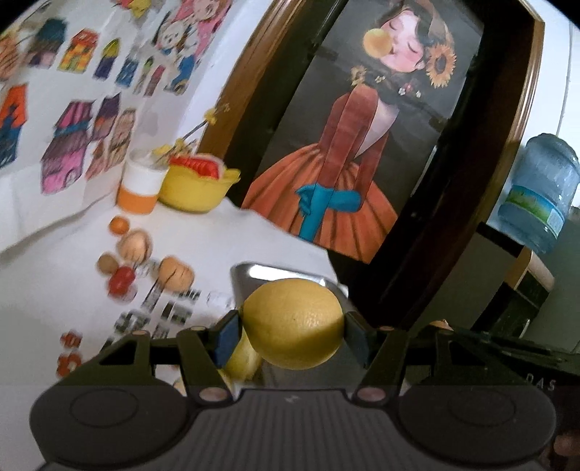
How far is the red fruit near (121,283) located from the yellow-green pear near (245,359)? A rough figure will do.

The vector from the red fruit near (121,283) to the yellow-green pear near (245,359) has a length of 0.16 meters.

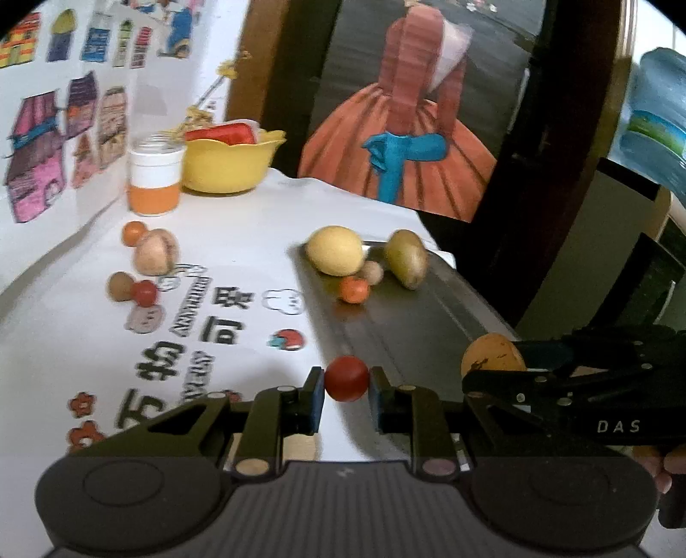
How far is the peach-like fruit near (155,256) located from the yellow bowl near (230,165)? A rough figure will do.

The vector from the peach-like fruit near (155,256) to the yellow bowl near (230,165) has a length of 0.23 meters.

